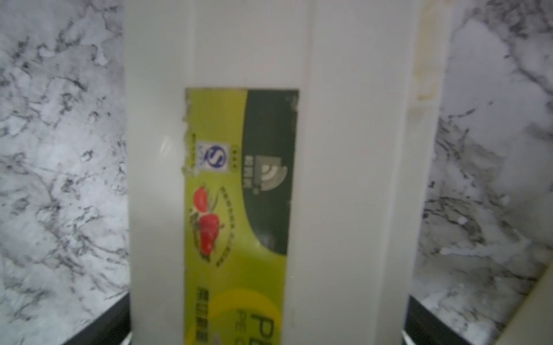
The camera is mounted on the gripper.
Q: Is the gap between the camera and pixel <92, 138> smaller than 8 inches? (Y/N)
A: Y.
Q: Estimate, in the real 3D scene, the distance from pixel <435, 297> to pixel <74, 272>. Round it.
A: Approximately 7 inches.
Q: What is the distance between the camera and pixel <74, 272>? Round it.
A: Approximately 4 inches.
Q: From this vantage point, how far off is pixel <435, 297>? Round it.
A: Approximately 4 inches.
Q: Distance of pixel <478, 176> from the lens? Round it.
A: Approximately 4 inches.
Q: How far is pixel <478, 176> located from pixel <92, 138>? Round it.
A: Approximately 7 inches.
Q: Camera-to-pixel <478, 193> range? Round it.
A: Approximately 4 inches.
